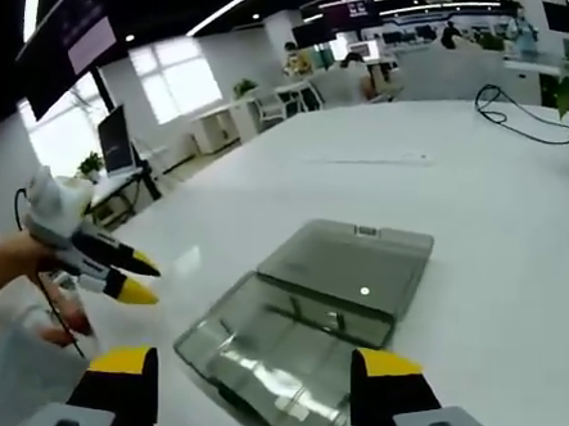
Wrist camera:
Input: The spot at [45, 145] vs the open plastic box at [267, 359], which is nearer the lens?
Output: The open plastic box at [267, 359].
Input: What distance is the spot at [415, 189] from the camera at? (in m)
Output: 0.405 metres.
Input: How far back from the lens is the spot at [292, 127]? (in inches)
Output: 42.3 inches.
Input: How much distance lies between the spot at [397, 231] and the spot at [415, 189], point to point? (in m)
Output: 0.157 metres.
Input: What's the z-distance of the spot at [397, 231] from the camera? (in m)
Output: 0.288 metres.
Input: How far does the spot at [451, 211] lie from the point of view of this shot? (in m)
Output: 0.328 metres.
